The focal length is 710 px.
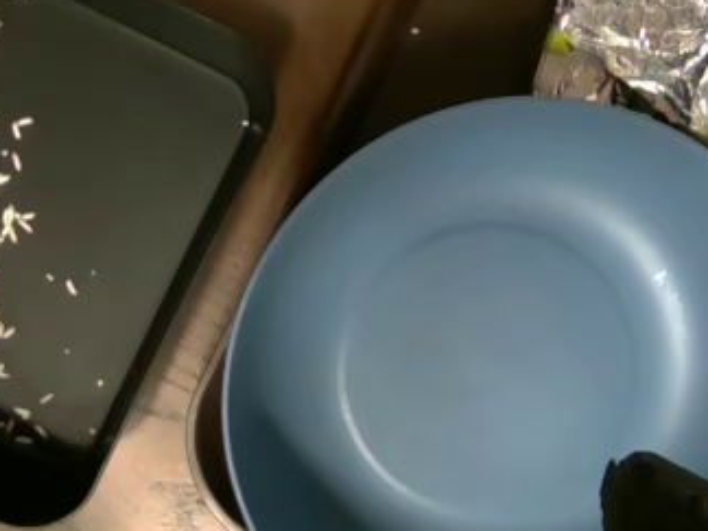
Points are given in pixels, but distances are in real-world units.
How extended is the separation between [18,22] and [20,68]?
17 mm

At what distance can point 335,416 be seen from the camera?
280mm

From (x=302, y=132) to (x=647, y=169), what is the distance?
12.3cm

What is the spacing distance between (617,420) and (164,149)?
0.208 metres

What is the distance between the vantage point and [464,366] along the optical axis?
28.7 centimetres

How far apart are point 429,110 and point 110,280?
0.460 feet

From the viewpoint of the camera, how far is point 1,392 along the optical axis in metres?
0.267

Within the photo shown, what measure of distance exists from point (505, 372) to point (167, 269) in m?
0.139

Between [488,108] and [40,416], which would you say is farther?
[40,416]

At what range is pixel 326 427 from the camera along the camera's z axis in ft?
0.915

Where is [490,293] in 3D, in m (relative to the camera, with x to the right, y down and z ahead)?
(0.052, 0.011, 0.285)

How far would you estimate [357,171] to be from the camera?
231 millimetres

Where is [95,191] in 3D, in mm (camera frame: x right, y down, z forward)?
(-100, -29, 264)

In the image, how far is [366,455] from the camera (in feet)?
0.938

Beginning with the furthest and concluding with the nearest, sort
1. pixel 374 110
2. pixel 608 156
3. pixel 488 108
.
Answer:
pixel 374 110 > pixel 608 156 > pixel 488 108

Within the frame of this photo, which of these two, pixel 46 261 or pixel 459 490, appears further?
pixel 459 490

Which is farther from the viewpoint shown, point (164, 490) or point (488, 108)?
point (164, 490)

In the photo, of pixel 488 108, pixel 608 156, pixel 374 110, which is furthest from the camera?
pixel 374 110

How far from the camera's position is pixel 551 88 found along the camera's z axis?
264mm

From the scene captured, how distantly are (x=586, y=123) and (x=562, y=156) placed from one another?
0.019 metres

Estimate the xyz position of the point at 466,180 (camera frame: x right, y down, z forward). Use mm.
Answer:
(40, -31, 264)

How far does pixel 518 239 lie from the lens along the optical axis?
28.3 cm

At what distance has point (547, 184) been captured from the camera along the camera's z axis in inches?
10.64
